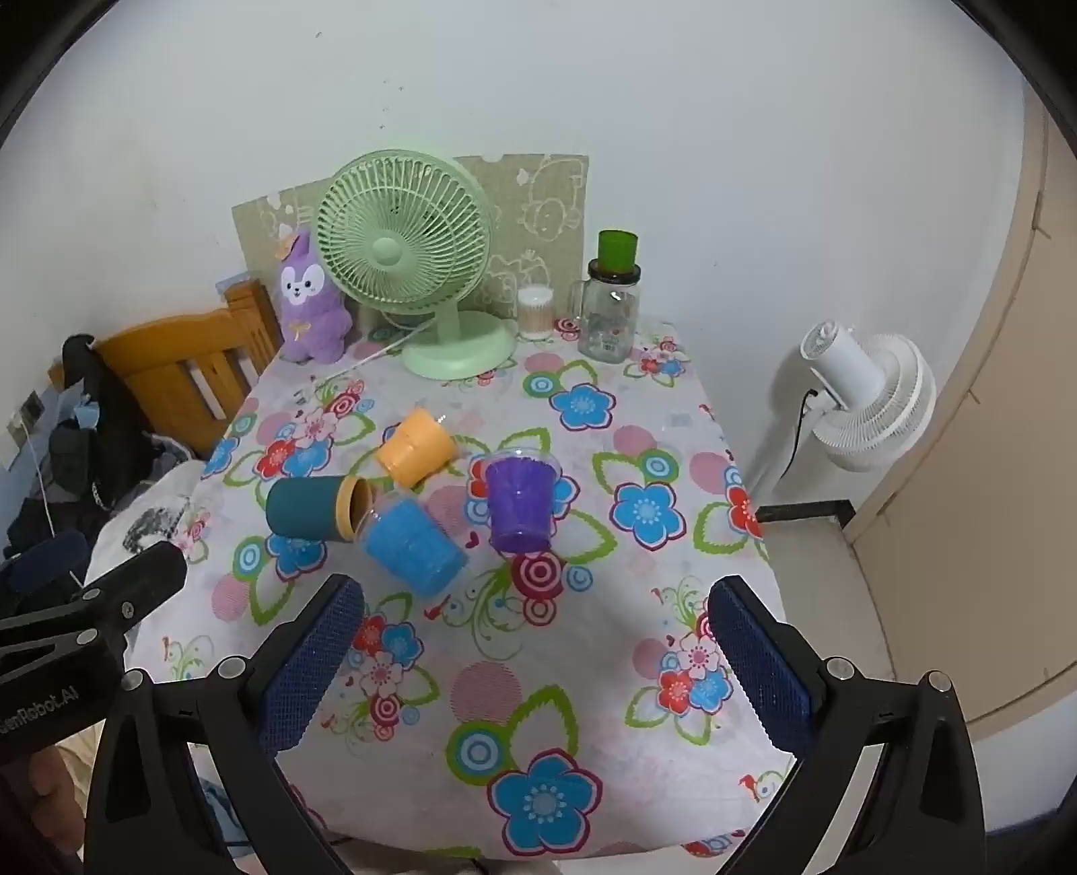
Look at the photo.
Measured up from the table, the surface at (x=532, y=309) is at 2.3 in.
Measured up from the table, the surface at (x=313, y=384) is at 0.0 in.
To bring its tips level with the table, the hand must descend 9.0 in.
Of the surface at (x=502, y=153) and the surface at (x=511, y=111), the surface at (x=511, y=111) is higher.
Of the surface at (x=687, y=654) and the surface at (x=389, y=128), the surface at (x=389, y=128) is higher.
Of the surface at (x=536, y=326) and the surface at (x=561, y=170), the surface at (x=536, y=326) is lower.
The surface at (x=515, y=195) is 8.5 in above the table.
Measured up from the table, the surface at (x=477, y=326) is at 1.0 in.
